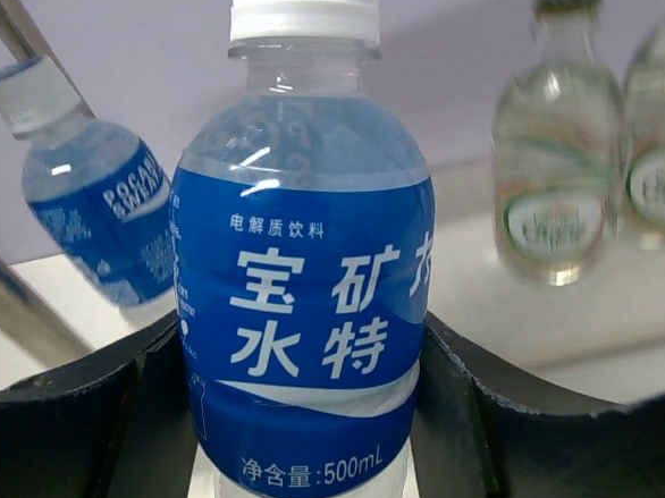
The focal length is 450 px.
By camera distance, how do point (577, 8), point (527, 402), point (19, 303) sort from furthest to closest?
point (19, 303) → point (577, 8) → point (527, 402)

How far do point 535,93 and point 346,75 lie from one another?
163 millimetres

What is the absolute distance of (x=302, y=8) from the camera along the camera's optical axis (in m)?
0.088

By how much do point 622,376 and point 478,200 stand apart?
16.1 centimetres

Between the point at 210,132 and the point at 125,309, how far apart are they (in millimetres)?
180

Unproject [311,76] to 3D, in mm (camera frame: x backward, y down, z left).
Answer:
(-94, -37, 4)

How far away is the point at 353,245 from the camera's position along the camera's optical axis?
0.266ft

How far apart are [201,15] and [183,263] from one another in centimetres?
39.2

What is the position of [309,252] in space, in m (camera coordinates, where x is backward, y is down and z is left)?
(-0.079, 0.001, 0.004)

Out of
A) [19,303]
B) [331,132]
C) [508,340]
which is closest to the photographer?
[331,132]

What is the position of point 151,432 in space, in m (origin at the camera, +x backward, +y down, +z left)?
(-0.090, 0.038, 0.037)

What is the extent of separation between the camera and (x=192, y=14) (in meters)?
0.403

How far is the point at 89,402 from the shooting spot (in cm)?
6.7

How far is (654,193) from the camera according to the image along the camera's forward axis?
0.256 meters

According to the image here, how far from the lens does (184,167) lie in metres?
0.089

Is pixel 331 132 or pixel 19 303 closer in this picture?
pixel 331 132

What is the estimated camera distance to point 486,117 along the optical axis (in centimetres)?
46.3

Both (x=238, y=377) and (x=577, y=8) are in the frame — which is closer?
(x=238, y=377)

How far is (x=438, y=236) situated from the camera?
1.132 feet

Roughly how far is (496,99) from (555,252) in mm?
247

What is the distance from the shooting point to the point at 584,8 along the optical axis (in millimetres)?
195

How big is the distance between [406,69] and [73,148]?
1.073 ft

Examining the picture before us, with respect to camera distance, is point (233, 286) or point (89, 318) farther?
point (89, 318)
